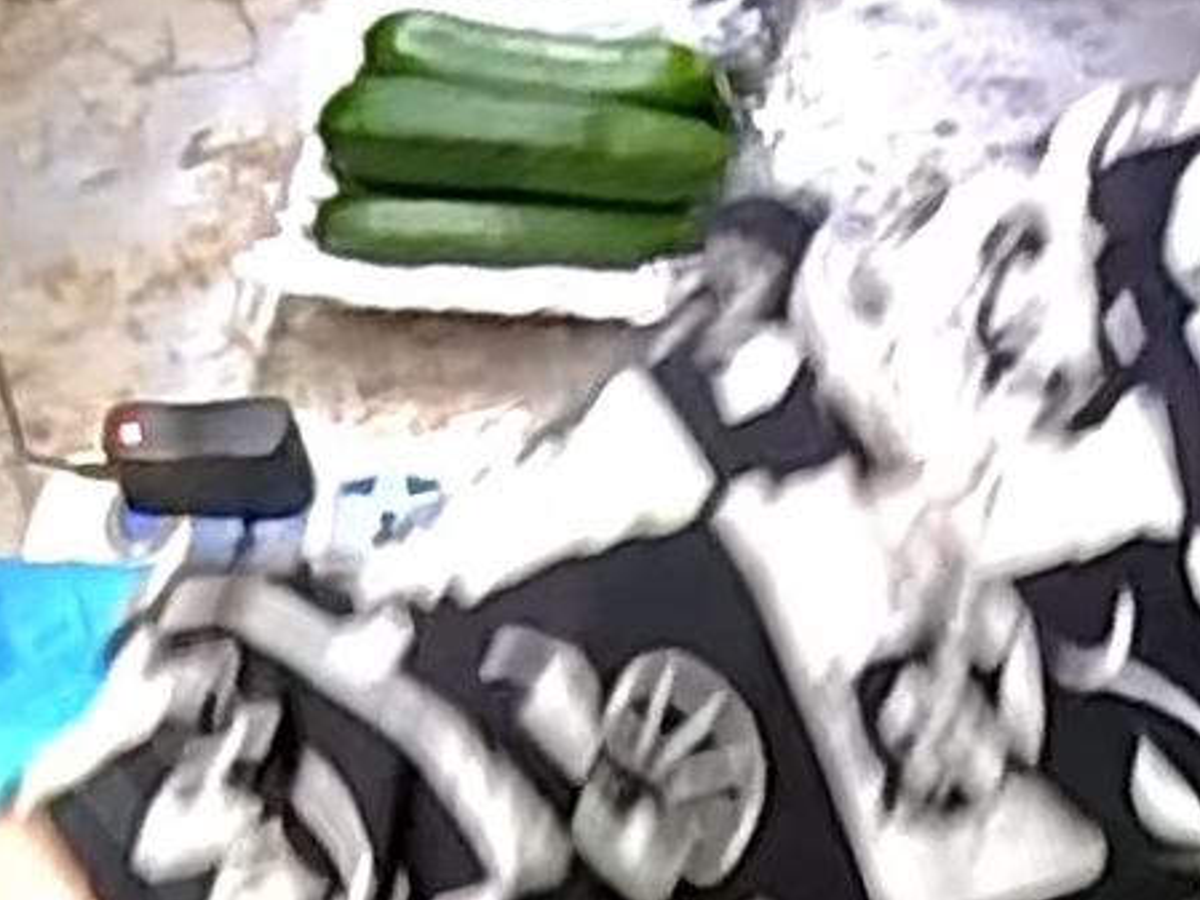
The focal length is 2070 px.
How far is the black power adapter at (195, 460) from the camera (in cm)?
61.8
